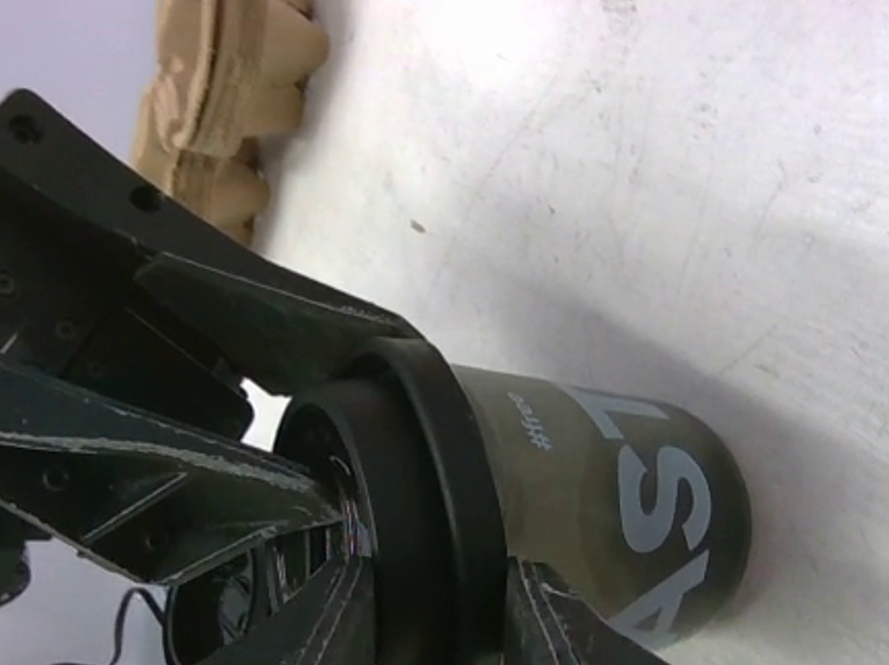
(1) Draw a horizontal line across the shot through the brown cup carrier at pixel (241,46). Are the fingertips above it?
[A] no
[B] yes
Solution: A
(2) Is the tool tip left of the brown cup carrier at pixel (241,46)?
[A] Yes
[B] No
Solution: B
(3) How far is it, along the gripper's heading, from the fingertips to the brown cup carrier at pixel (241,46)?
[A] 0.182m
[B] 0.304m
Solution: B
